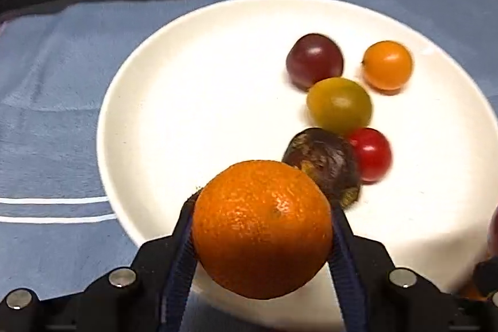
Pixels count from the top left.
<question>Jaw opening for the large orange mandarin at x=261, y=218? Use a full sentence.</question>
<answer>Width-wise, the large orange mandarin at x=261, y=218 comes in at 4.0 cm.</answer>
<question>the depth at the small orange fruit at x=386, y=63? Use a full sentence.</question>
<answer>Seen from the camera, the small orange fruit at x=386, y=63 lies at a depth of 23.5 cm.</answer>
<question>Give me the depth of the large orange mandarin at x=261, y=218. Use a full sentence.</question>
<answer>The range from the camera to the large orange mandarin at x=261, y=218 is 9.1 cm.</answer>
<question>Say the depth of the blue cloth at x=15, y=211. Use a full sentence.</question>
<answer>In camera coordinates, the blue cloth at x=15, y=211 has a depth of 17.6 cm.</answer>
